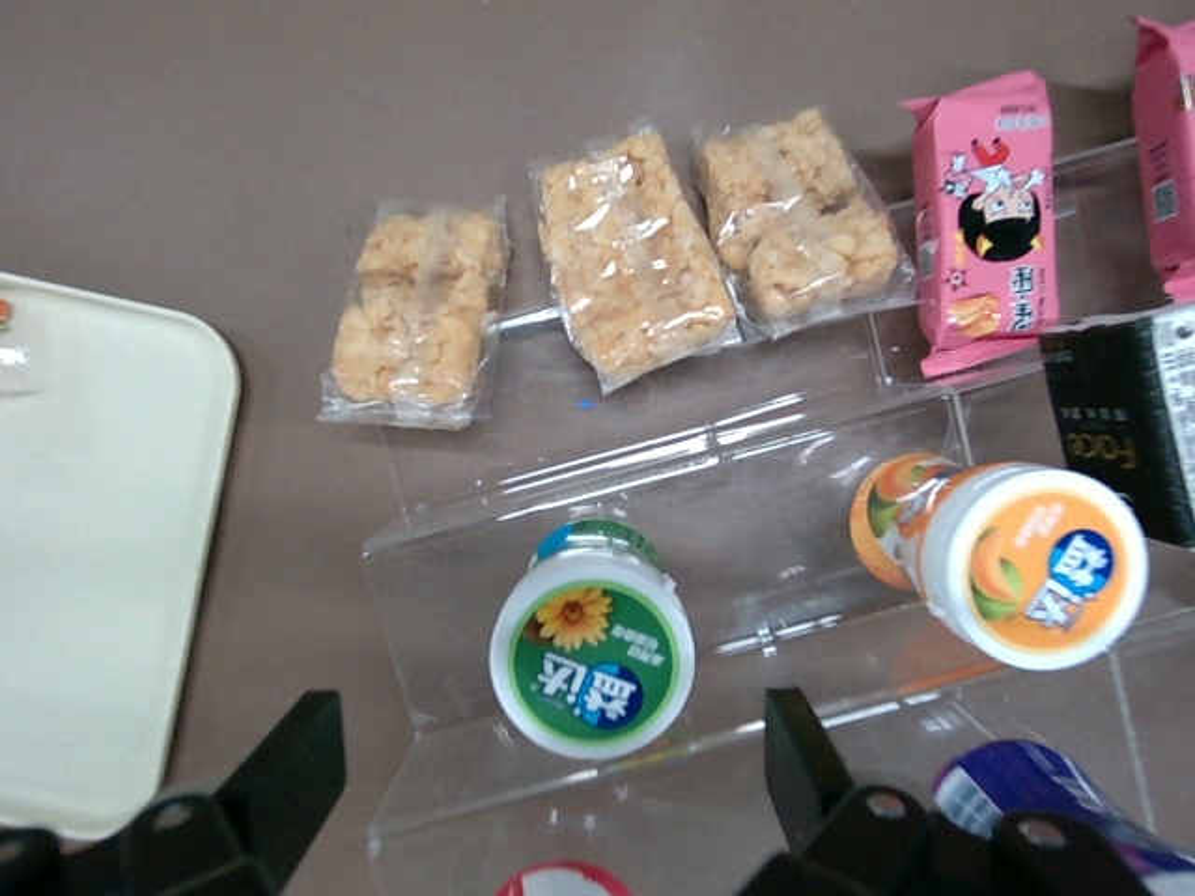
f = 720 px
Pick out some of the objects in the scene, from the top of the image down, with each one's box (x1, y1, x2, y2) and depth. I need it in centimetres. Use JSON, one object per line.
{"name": "pink snack package", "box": [904, 71, 1059, 377], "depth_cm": 28.7}
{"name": "clear plastic display rack", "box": [364, 142, 1195, 896], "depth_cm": 35.6}
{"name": "white tray", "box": [0, 274, 239, 838], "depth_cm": 35.6}
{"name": "black box", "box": [1038, 304, 1195, 547], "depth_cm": 22.7}
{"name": "orange labeled round container", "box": [850, 454, 1148, 670], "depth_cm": 19.0}
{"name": "green labeled round container", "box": [489, 519, 695, 760], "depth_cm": 18.9}
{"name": "blue container", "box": [934, 741, 1195, 896], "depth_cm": 19.6}

